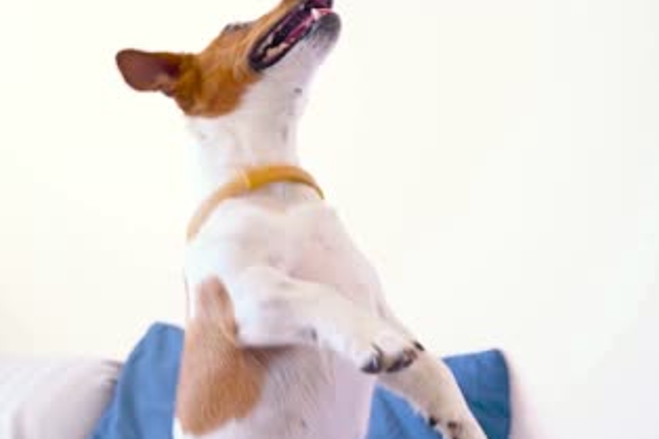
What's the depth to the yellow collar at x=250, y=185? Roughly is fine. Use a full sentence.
Relative to the camera, the yellow collar at x=250, y=185 sits at a depth of 27 inches.
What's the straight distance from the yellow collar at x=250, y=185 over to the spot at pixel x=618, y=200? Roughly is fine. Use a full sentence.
The real-world distance between the yellow collar at x=250, y=185 and the spot at pixel x=618, y=200 is approximately 22 inches.
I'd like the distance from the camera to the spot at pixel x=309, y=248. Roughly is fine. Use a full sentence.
The z-distance from the camera to the spot at pixel x=309, y=248 is 26 inches.
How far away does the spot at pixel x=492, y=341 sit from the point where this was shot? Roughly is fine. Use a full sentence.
The spot at pixel x=492, y=341 appears at a camera distance of 47 inches.
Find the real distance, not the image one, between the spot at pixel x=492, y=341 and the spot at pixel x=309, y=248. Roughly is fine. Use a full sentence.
The Euclidean distance from the spot at pixel x=492, y=341 to the spot at pixel x=309, y=248 measures 23 inches.
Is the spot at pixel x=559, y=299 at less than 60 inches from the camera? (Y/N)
Y.
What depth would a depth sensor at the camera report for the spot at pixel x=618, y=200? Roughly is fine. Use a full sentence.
Looking through the camera, the spot at pixel x=618, y=200 is about 43 inches away.
